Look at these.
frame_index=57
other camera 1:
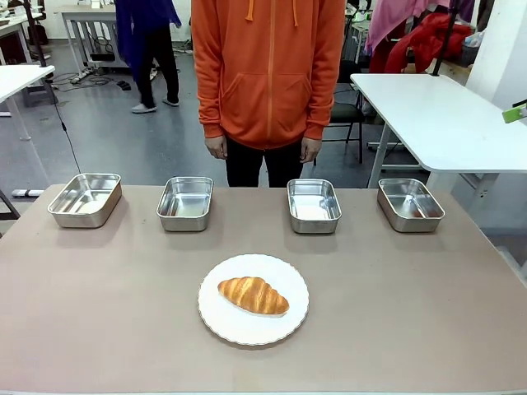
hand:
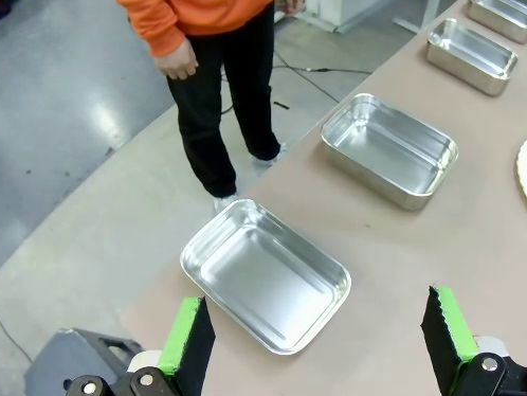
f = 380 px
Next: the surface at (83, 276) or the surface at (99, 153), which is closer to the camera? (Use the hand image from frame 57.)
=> The surface at (83, 276)
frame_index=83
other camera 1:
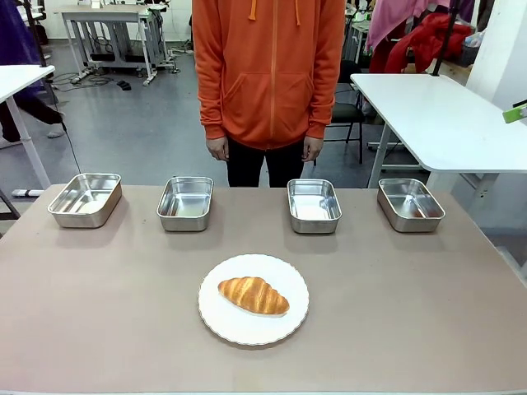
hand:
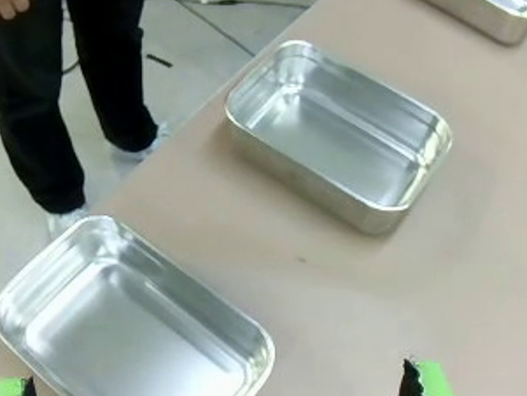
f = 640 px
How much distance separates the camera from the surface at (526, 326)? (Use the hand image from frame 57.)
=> 0.41 metres
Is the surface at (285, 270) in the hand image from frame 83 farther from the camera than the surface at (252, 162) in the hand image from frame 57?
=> No
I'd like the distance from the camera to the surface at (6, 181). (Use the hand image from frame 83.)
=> 1.62 metres
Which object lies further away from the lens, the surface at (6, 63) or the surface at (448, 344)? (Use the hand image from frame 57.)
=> The surface at (6, 63)
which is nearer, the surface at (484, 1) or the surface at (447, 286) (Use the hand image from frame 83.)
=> The surface at (447, 286)
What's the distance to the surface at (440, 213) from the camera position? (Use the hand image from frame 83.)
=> 0.57 metres
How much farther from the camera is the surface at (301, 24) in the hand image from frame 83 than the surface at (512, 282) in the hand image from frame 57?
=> 0.25 metres
